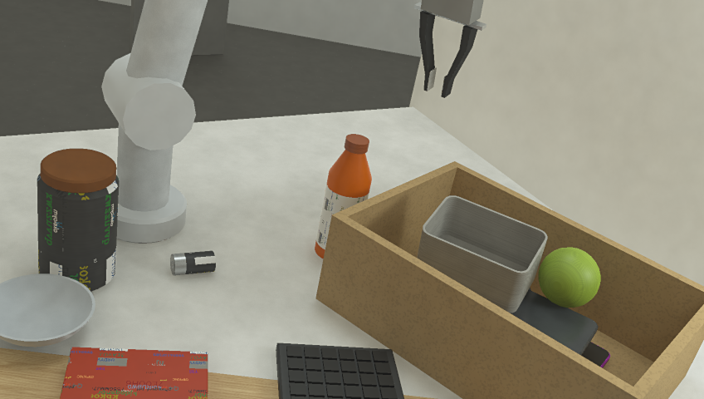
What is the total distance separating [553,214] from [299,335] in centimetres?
36.2

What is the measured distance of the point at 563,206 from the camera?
1.267m

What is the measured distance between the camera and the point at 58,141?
1.189 meters

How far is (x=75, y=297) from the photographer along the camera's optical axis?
85.7cm

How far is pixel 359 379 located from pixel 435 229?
0.734ft

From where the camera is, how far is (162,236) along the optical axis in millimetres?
1003

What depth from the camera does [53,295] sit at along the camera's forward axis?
2.824 feet

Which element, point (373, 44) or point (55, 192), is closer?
point (55, 192)

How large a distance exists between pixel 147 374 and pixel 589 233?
0.551m

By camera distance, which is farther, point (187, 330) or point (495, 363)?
point (187, 330)

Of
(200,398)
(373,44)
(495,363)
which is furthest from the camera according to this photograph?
(373,44)

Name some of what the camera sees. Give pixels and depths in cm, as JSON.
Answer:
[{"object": "bowl", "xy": [43, 309], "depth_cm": 85.0}, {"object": "battery", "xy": [193, 263], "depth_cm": 94.8}]

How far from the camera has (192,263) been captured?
947mm

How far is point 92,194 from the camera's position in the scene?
2.738 ft

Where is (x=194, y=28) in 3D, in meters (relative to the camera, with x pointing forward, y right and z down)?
(0.914, -0.182, -0.197)

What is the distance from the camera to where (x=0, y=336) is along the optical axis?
771mm

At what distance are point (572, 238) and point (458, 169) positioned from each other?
0.180 meters

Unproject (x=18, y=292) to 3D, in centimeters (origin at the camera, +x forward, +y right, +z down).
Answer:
(84.8, -35.7, 9.9)
